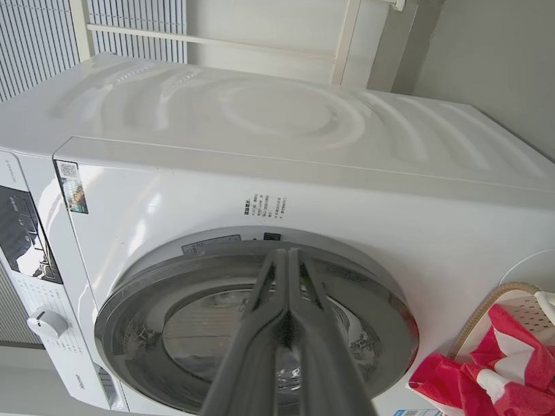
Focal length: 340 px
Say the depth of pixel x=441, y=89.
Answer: 92.4 centimetres.
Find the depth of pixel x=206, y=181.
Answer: 37.0 centimetres.
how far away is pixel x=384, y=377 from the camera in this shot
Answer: 52.8 centimetres.
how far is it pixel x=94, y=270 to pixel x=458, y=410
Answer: 59.3 centimetres.
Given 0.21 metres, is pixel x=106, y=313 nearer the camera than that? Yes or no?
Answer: No.
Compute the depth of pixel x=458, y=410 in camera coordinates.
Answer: 51.0 centimetres.
